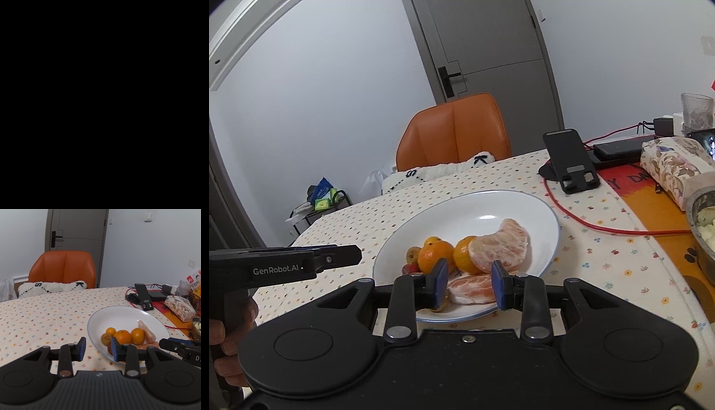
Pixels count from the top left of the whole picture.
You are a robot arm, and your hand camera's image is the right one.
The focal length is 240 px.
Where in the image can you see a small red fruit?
(409, 269)

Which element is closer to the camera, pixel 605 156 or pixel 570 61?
pixel 605 156

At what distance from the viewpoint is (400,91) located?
59.54 inches

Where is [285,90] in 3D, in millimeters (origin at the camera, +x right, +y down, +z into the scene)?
(-1603, -1027, 1383)

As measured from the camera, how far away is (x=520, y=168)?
1.484 ft

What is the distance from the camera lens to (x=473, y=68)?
144.4cm

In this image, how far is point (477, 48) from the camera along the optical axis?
1.374 m

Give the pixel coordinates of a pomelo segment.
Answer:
[471,289]

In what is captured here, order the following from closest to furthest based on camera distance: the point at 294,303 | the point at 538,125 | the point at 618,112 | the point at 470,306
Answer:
the point at 470,306 < the point at 294,303 < the point at 618,112 < the point at 538,125

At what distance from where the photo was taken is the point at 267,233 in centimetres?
200.6

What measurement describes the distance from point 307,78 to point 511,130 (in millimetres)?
1729

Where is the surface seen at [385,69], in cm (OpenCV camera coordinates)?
(-60.9, -101.1, 142.0)

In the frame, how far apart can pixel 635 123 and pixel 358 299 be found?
1091 millimetres

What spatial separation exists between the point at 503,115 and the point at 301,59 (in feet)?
5.777

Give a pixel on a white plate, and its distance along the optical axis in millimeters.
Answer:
(513, 205), 291 millimeters

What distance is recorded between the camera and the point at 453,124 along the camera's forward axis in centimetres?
83.6

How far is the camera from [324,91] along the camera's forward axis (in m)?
1.448

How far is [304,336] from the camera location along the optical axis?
0.145ft

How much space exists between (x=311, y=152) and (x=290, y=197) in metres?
0.605

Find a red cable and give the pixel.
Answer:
[588,225]

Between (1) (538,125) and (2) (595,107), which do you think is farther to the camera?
(1) (538,125)
